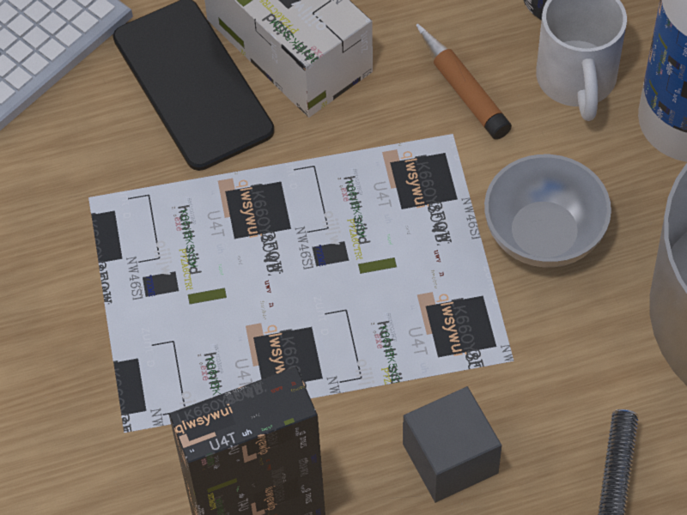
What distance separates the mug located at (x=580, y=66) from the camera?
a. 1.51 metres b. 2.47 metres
a.
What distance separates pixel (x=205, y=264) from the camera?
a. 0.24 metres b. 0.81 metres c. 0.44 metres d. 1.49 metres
d.
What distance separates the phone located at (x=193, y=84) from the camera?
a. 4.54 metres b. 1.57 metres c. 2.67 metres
b.
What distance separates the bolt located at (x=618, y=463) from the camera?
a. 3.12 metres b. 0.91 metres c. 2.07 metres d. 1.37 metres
d.
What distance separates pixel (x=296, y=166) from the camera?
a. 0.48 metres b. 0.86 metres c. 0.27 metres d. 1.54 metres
d.
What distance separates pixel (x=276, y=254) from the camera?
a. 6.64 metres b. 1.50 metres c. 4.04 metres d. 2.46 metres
b.
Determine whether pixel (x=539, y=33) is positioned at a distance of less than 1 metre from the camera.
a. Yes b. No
b.
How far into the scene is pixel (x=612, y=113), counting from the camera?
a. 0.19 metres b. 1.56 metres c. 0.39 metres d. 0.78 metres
b.
